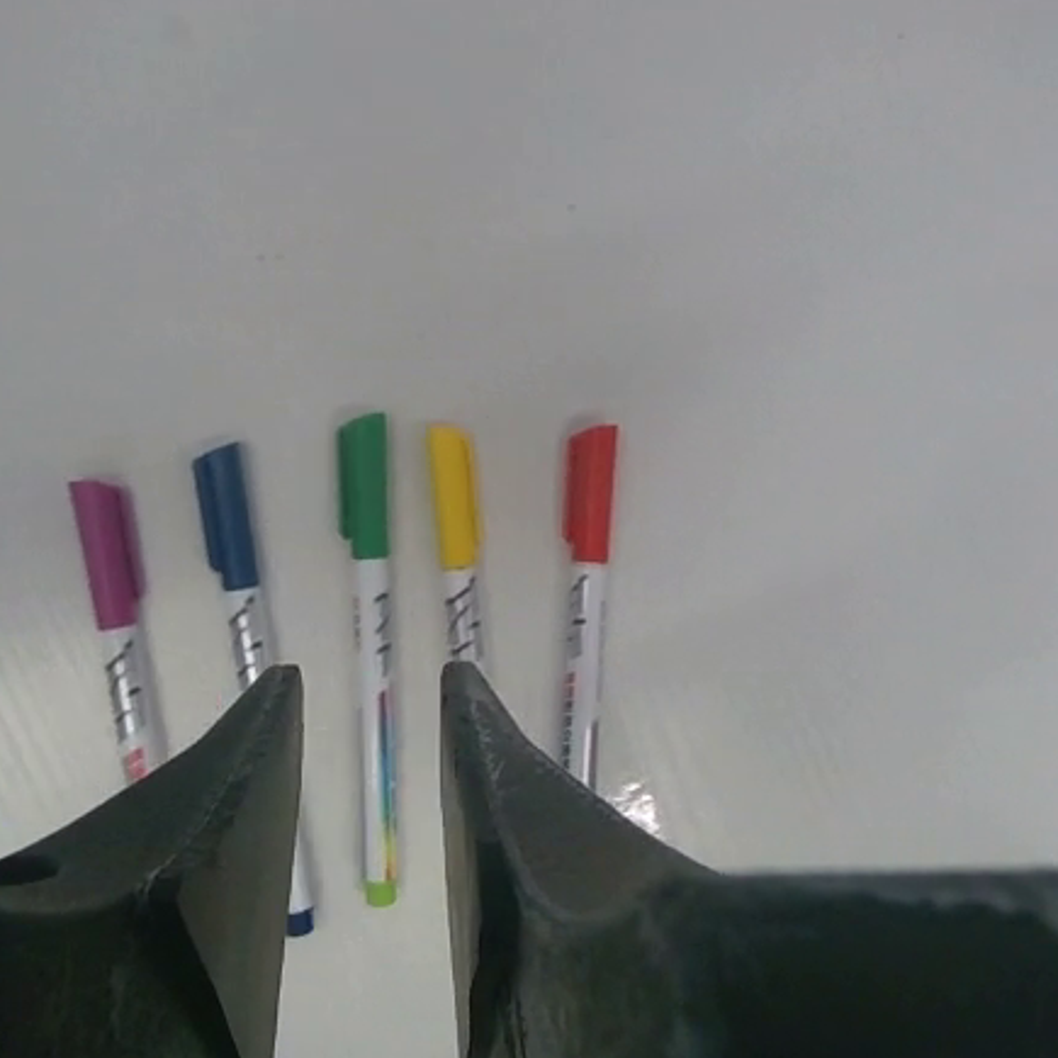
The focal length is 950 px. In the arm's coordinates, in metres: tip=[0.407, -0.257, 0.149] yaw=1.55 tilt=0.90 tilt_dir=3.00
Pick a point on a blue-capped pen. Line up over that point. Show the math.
Blue-capped pen: pixel (220, 468)
Going straight down, the gripper lands at: (324, 637)
Gap right in the picture ≈ -0.030 m
Gap up in the picture ≈ 0.047 m
Picture right, in the arm's axes = (cos(yaw), sin(yaw)) = (cos(1.55), sin(1.55)) = (0.021, 1.000)
Picture up, in the arm's axes = (-sin(yaw), cos(yaw)) = (-1.000, 0.021)
Move = gap right * picture right + gap up * picture up = -0.030 * (0.021, 1.000) + 0.047 * (-1.000, 0.021) = (-0.048, -0.029) m
Goal = tip + move = (0.407, -0.257) + (-0.048, -0.029) = (0.359, -0.286) m
Length of the move = sqrt((-0.048)^2 + (-0.029)^2) = 0.056 m
Lined up before the move (within 0.02 m)? 0.056 >= 0.02, so no
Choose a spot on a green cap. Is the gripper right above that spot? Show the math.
Green cap: pixel (366, 436)
Going straight down, the gripper lands at: (324, 637)
Gap right in the picture ≈ 0.011 m
Gap up in the picture ≈ 0.057 m
Picture right, in the arm's axes = (cos(yaw), sin(yaw)) = (cos(1.55), sin(1.55)) = (0.021, 1.000)
Picture up, in the arm's axes = (-sin(yaw), cos(yaw)) = (-1.000, 0.021)
Move = gap right * picture right + gap up * picture up = 0.011 * (0.021, 1.000) + 0.057 * (-1.000, 0.021) = (-0.057, 0.012) m
Goal = tip + move = (0.407, -0.257) + (-0.057, 0.012) = (0.350, -0.245) m
Length of the move = sqrt((-0.057)^2 + 0.012^2) = 0.058 m
Lined up (within 0.02 m)? 0.058 >= 0.02, so no
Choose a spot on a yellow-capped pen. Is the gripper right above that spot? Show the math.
Yellow-capped pen: pixel (456, 502)
Going straight down, the gripper lands at: (324, 637)
Gap right in the picture ≈ 0.037 m
Gap up in the picture ≈ 0.039 m
Picture right, in the arm's axes = (cos(yaw), sin(yaw)) = (cos(1.55), sin(1.55)) = (0.021, 1.000)
Picture up, in the arm's axes = (-sin(yaw), cos(yaw)) = (-1.000, 0.021)
Move = gap right * picture right + gap up * picture up = 0.037 * (0.021, 1.000) + 0.039 * (-1.000, 0.021) = (-0.038, 0.038) m
Goal = tip + move = (0.407, -0.257) + (-0.038, 0.038) = (0.369, -0.219) m
Length of the move = sqrt((-0.038)^2 + 0.038^2) = 0.054 m
Lined up (within 0.02 m)? 0.054 >= 0.02, so no
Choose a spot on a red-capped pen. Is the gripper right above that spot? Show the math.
Red-capped pen: pixel (592, 448)
Going straight down, the gripper lands at: (324, 637)
Gap right in the picture ≈ 0.079 m
Gap up in the picture ≈ 0.056 m
Picture right, in the arm's axes = (cos(yaw), sin(yaw)) = (cos(1.55), sin(1.55)) = (0.021, 1.000)
Picture up, in the arm's axes = (-sin(yaw), cos(yaw)) = (-1.000, 0.021)
Move = gap right * picture right + gap up * picture up = 0.079 * (0.021, 1.000) + 0.056 * (-1.000, 0.021) = (-0.054, 0.080) m
Goal = tip + move = (0.407, -0.257) + (-0.054, 0.080) = (0.353, -0.177) m
Length of the move = sqrt((-0.054)^2 + 0.080^2) = 0.097 m
Lined up (within 0.02 m)? 0.097 >= 0.02, so no
